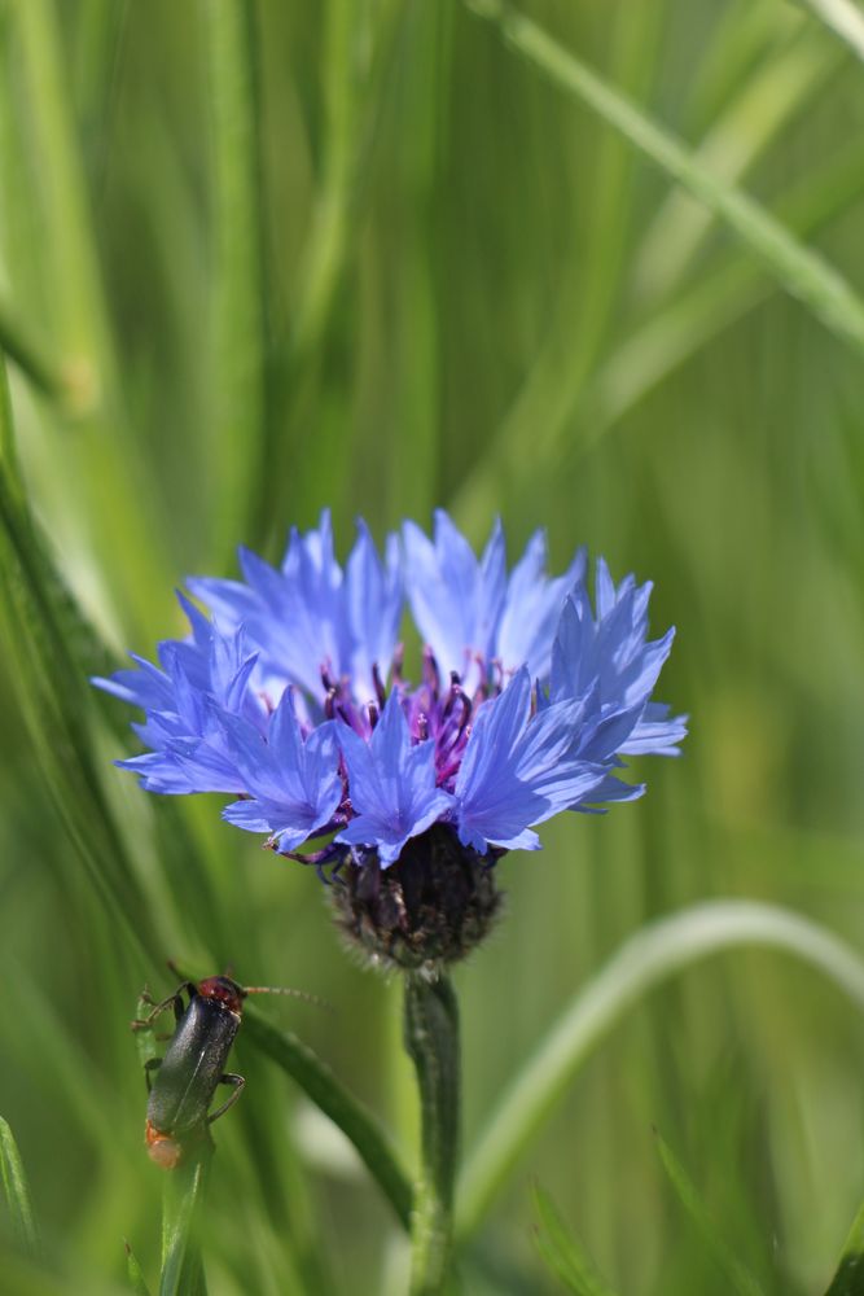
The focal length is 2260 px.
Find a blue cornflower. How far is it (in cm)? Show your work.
Position in the image: (391, 734)
Edges: (96, 682), (682, 718)
Apparent span = sqrt((682 - 96)**2 + (718 - 682)**2) = 587 px
Actual span ~ 4.0 cm
Depth = focal length * actual span / apparent span = 2260 * 4.0 / 587 = 15.4 cm
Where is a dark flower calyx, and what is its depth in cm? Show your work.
Position in the image: (419, 902)
Edges: (337, 922), (495, 884)
Apparent span = sqrt((495 - 337)**2 + (922 - 884)**2) = 163 px
Actual span ~ 1.1 cm
Depth = focal length * actual span / apparent span = 2260 * 1.1 / 163 = 15.3 cm
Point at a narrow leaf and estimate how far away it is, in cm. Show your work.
Position in the image: (334, 1107)
Edges: (251, 1008), (409, 1221)
Apparent span = sqrt((409 - 251)**2 + (1221 - 1008)**2) = 265 px
Actual span ~ 1.8 cm
Depth = focal length * actual span / apparent span = 2260 * 1.8 / 265 = 15.4 cm
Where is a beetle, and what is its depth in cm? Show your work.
Position in the image: (194, 1064)
Edges: (161, 1165), (223, 976)
Apparent span = sqrt((223 - 161)**2 + (1165 - 976)**2) = 199 px
Actual span ~ 1.3 cm
Depth = focal length * actual span / apparent span = 2260 * 1.3 / 199 = 14.8 cm
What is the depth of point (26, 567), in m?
0.16
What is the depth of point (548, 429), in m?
0.23
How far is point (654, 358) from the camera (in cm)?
23.0
